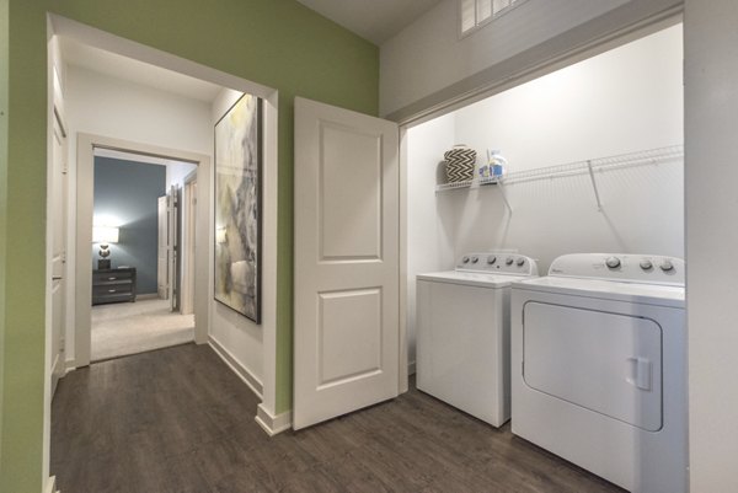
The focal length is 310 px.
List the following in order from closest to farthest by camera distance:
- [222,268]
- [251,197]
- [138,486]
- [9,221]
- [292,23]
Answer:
[9,221] < [138,486] < [292,23] < [251,197] < [222,268]

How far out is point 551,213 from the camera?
222cm

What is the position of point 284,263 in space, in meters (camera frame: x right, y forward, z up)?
(-0.48, 1.79, -0.10)

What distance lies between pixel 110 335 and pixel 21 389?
118 inches

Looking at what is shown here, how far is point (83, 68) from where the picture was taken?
2717 mm

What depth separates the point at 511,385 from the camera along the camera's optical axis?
72.2 inches

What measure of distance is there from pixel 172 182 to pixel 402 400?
519 centimetres

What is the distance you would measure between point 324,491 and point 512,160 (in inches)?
95.6

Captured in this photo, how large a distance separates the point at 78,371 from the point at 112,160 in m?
4.45

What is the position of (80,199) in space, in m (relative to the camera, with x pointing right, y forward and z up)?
(-2.45, 2.66, 0.40)

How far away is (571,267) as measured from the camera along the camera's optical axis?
1889 millimetres

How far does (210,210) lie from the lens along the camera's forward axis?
10.8 ft

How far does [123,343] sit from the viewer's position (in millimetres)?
3268

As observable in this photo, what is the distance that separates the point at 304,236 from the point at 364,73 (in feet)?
4.09

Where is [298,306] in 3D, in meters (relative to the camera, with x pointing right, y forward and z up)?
(-0.40, 1.75, -0.34)

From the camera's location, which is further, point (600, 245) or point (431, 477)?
point (600, 245)

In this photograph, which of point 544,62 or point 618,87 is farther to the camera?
point 618,87

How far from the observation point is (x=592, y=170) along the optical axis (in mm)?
2018

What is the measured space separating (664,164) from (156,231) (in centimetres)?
707

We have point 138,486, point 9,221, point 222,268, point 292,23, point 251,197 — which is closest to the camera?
point 9,221

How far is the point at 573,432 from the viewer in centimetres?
148

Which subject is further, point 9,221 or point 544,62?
point 544,62

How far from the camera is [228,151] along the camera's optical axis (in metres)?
2.84
